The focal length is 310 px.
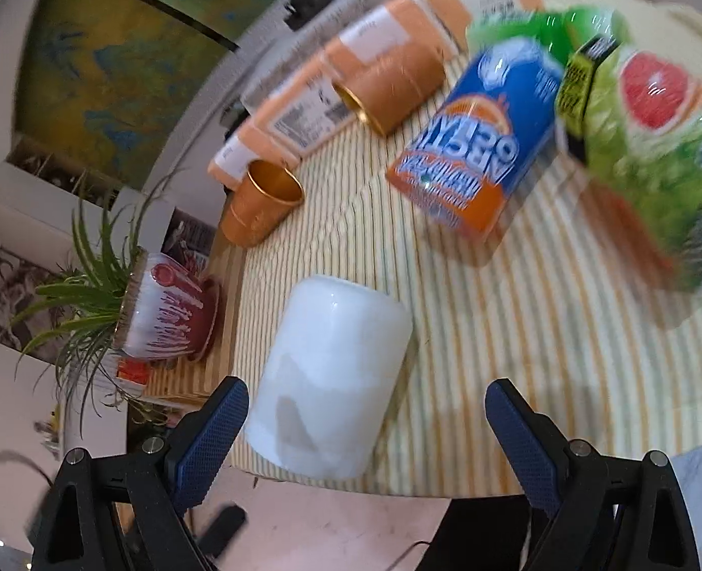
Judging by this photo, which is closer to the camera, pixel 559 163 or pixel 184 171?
pixel 559 163

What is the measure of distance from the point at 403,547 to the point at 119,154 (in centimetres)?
283.2

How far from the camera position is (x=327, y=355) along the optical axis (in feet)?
0.48

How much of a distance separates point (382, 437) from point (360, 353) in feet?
0.23

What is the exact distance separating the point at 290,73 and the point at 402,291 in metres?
0.98

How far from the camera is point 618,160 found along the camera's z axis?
79mm

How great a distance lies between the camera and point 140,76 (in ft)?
4.02

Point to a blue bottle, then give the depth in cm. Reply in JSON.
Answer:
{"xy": [481, 143], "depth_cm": 13.0}

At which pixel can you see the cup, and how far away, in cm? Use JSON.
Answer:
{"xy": [331, 382], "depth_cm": 14.5}

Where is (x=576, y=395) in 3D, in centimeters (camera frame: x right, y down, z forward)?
(10.5, 5.1, 11.2)

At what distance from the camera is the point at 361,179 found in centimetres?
27.7

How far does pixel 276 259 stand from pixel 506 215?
236 mm

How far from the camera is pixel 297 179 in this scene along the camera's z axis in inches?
13.55

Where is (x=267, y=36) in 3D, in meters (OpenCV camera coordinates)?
(-0.450, -1.284, 1.199)

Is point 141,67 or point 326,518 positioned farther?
point 141,67

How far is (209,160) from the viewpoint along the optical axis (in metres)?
1.97

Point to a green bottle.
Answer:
(669, 159)

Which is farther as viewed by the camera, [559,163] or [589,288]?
[559,163]

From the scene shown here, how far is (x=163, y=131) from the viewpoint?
1635 mm

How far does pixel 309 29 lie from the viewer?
74.4cm
